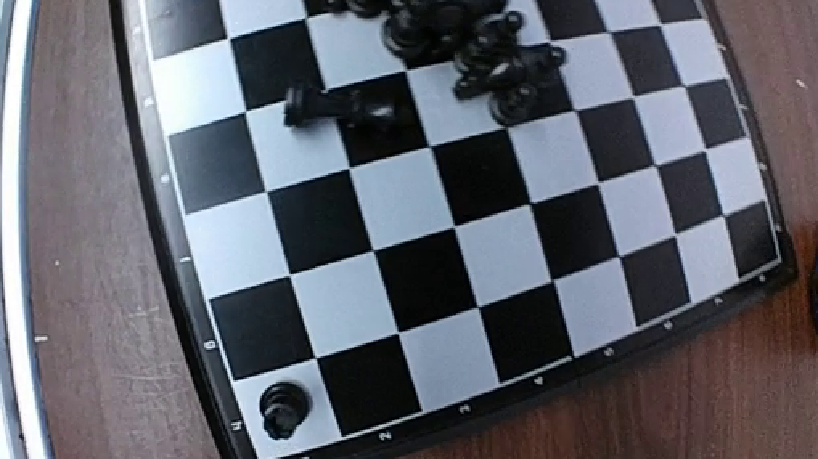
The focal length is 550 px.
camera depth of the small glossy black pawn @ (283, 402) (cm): 18.2
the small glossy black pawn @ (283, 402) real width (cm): 1.6
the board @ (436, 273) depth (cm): 20.1
